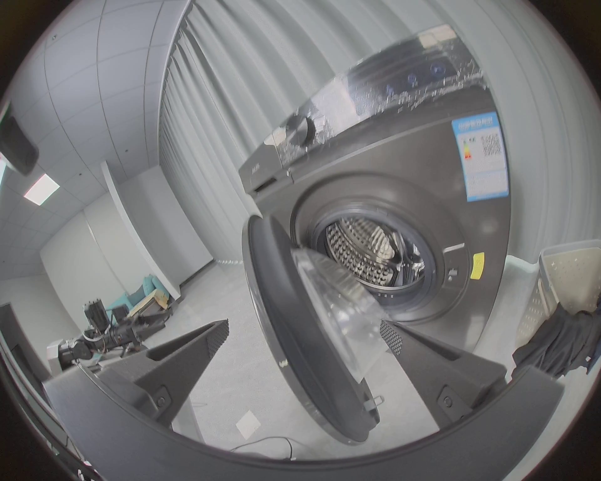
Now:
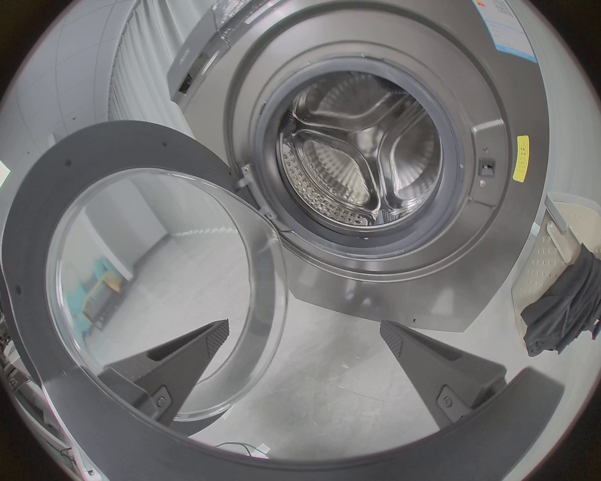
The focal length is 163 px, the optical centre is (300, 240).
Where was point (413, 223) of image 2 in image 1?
[414, 291]
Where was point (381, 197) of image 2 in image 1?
[403, 255]
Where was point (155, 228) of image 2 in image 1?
[201, 253]
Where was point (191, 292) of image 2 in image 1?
[240, 318]
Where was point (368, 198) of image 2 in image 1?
[394, 255]
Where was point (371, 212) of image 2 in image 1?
[396, 266]
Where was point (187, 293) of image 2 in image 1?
[235, 318]
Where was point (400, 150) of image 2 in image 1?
hidden
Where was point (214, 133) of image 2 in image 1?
[282, 225]
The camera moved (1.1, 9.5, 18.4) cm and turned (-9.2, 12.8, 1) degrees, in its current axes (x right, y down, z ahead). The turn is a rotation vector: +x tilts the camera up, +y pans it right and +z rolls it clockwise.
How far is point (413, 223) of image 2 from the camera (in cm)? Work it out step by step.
Same point in image 1: (414, 291)
Lens distortion: too large to triangulate
Estimated depth ≈ 24.1 cm
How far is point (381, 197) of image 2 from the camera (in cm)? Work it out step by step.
Same point in image 1: (403, 255)
Lens distortion: too large to triangulate
Estimated depth ≈ 50.4 cm
